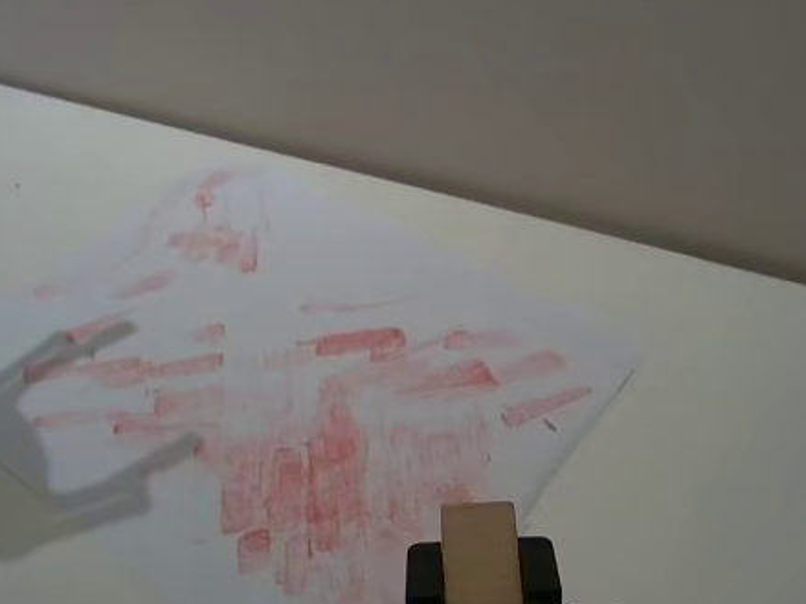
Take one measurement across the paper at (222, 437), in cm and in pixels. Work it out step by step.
True span ≈ 20.9 cm
Opposite edges: (119, 559), (400, 231)
Span in the image = √((400 − 119)² + (559 − 231)²) = 432 px
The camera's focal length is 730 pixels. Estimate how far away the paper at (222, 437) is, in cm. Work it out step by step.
Distance from the camera = focal length × true span / span in the image = 730 × 20.9 / 432 = 35.3 cm
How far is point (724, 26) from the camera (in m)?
0.288
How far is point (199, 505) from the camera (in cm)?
29.0
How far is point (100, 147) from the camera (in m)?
0.457
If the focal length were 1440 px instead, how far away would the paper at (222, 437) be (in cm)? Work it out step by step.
Distance from the camera = focal length × true span / span in the image = 1440 × 20.9 / 432 = 69.7 cm
